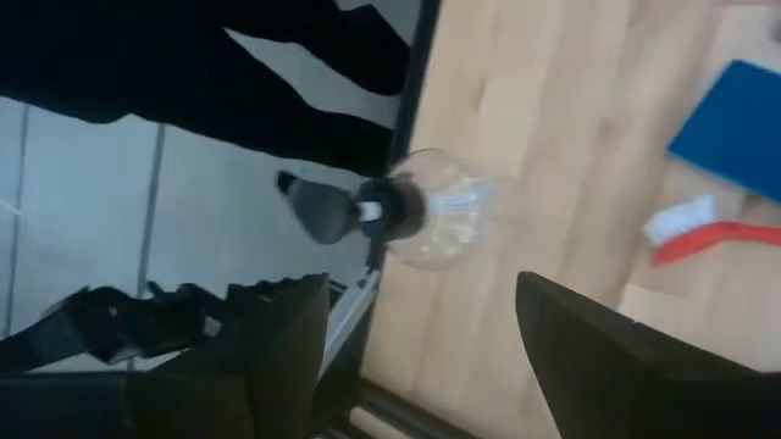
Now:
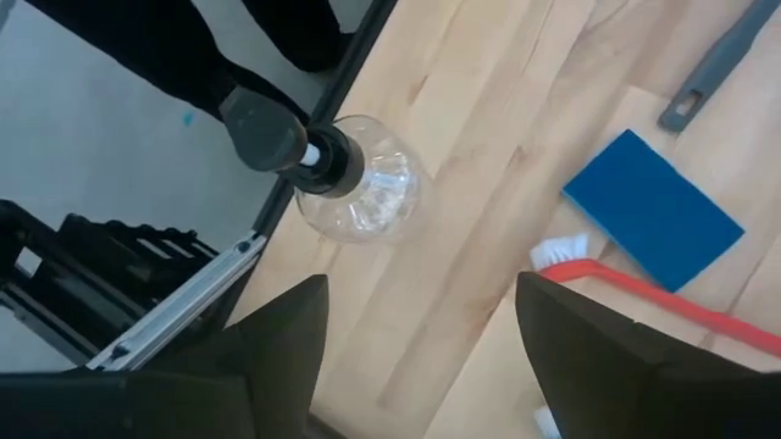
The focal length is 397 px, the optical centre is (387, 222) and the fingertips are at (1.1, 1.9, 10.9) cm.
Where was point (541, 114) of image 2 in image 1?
[619, 77]
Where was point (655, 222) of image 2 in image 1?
out of view
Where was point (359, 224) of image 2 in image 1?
[447, 250]
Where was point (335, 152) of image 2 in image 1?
[390, 203]
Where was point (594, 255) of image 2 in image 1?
[729, 215]
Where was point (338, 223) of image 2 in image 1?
[424, 255]
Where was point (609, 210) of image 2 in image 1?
[733, 159]
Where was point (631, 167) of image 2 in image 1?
[750, 102]
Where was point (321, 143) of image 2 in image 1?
[380, 197]
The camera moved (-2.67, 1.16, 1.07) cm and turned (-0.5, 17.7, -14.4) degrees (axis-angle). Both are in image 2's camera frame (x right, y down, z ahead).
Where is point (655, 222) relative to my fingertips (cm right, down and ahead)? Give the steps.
Match in image 1: out of view, so can't triangulate
Estimated depth: about 27.8 cm
Right of the camera: about 19.1 cm
Down from the camera: about 0.0 cm
Offset = (right, down, depth) - fingertips = (19.1, 0.0, 27.8) - (1.1, 1.9, 10.9) = (18.0, -1.9, 16.9) cm
Would the fingertips close on that exact spot? no
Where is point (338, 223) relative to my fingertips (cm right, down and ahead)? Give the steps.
Match in image 1: (424, 255)
Lens distortion: small
Without the rotation = (424, 255) rotated by (0.5, -17.7, 14.4) degrees = (292, 245)
Parallax in x = 292 - 338 = -46 px
Pixels from centre = 292 - 387 = -95 px
Depth = (focal length * move right - pixels from centre * move ahead) / parallax = (397 * (-2.67) - (-95) * 1.07) / (-46) = (-1059.99 - (-101.65)) / (-46) = -958.34 / (-46) = 20.8 cm
Right of the camera = (x - centre x) * depth / focal length = (338 - 387) * 20.8 / 397 = -2.6 cm
Down from the camera = (y - centre y) * depth / focal length = (223 - 222) * 20.8 / 397 = 0.1 cm
Offset = (right, down, depth) - fingertips = (-2.6, 0.1, 20.8) - (1.1, 1.9, 10.9) = (-3.7, -1.8, 9.9) cm
Would the fingertips close on that exact spot? no
